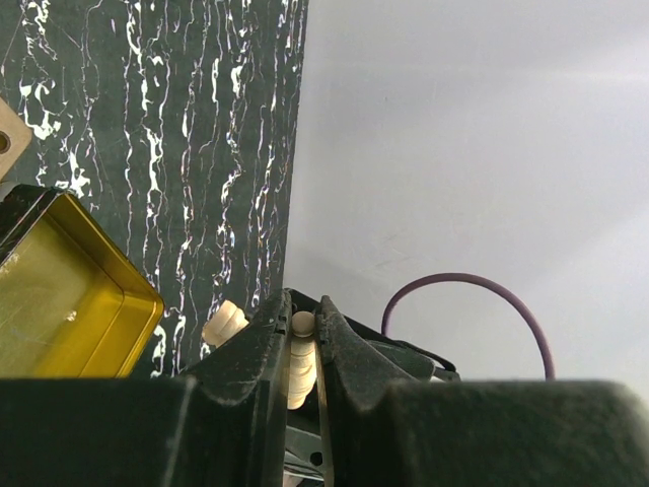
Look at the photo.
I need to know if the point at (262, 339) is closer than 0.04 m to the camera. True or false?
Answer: false
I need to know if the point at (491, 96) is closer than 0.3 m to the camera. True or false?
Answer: false
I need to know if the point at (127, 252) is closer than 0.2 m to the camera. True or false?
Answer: false
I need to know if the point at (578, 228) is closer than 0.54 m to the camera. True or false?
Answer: false
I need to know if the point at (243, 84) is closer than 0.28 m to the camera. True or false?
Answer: false
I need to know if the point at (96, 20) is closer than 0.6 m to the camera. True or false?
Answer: true
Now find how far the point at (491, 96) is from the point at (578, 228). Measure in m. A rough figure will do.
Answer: 0.26 m
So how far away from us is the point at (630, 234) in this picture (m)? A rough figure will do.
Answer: 0.71 m
